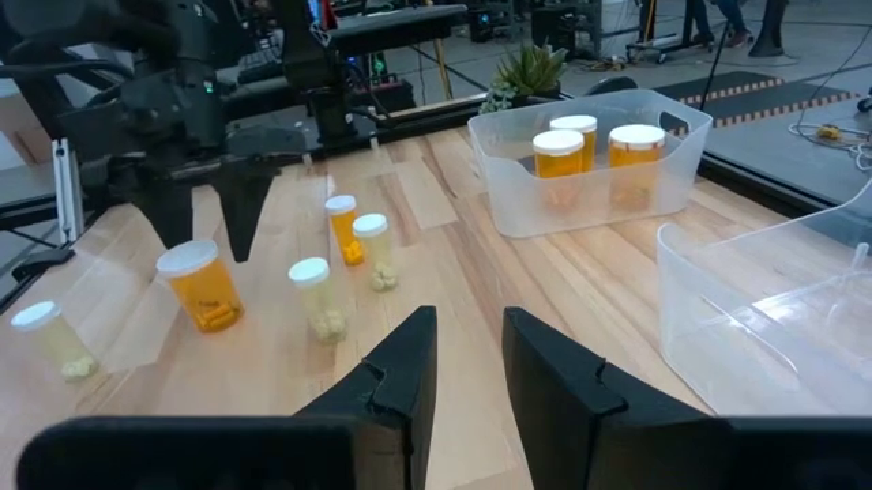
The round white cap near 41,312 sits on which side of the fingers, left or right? left
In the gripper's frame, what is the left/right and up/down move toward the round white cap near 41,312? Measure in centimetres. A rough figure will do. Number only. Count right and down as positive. -28, 9
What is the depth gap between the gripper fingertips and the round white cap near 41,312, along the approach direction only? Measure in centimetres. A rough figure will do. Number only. 17
